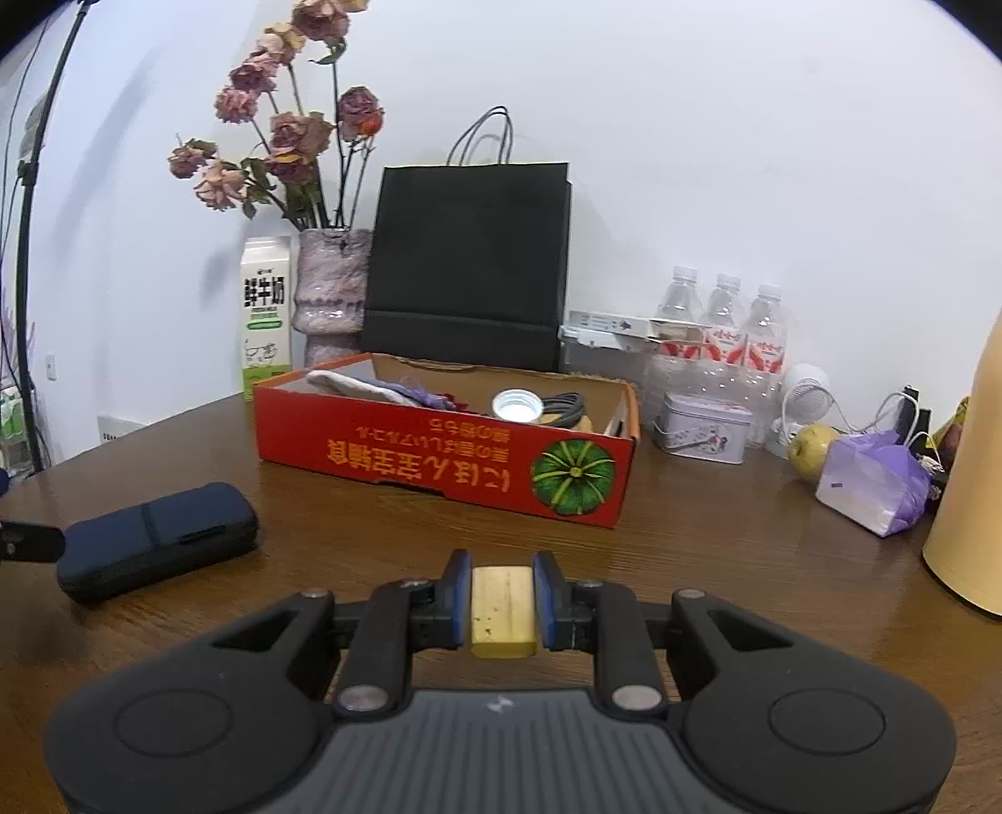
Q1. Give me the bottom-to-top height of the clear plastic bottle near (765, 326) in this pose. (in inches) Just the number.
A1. 8.4

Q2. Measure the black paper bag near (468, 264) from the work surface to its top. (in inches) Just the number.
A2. 12.1

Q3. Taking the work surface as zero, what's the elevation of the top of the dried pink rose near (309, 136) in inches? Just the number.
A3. 14.9

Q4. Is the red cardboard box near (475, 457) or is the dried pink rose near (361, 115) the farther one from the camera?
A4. dried pink rose

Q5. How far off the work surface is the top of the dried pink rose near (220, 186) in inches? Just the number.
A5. 13.0

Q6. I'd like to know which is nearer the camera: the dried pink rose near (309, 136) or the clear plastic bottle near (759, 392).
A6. dried pink rose

